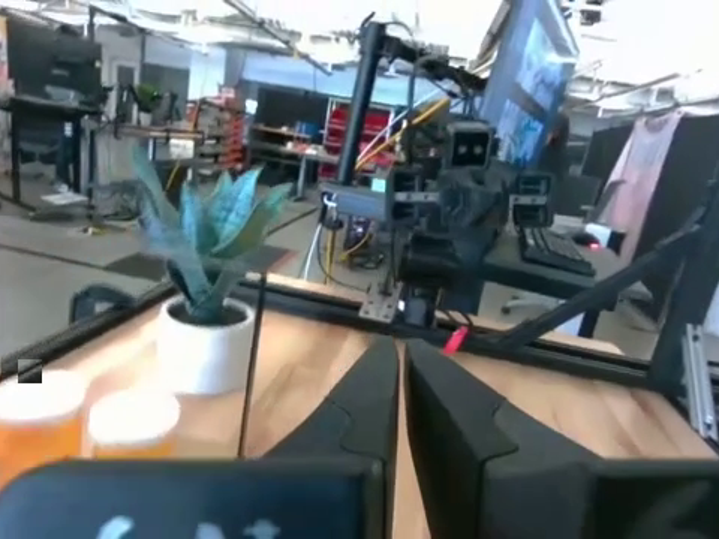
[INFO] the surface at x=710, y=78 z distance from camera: 3.47 meters.
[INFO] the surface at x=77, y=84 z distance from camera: 3.89 meters.
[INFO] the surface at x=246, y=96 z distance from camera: 4.29 meters.
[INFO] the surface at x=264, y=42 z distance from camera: 4.26 meters.
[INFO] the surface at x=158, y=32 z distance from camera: 4.24 meters.
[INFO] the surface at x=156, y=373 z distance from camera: 0.51 meters.
